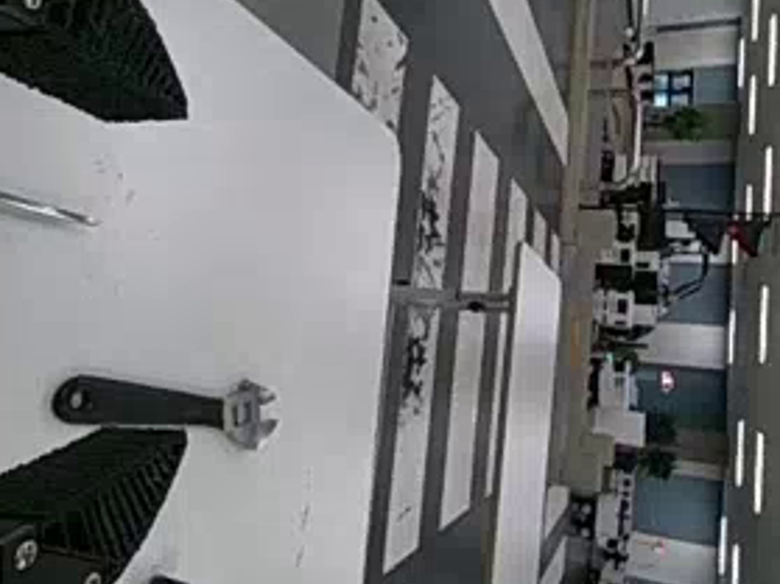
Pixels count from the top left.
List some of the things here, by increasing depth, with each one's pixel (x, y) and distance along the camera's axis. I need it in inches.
- metal rod: [401, 294], 63.5 in
- white table: [557, 498], 278.2 in
- white table: [616, 389], 334.5 in
- white table: [608, 501], 382.3 in
- white table: [627, 426], 392.4 in
- green plant: [686, 124], 441.9 in
- green plant: [661, 428], 475.9 in
- green plant: [652, 462], 487.2 in

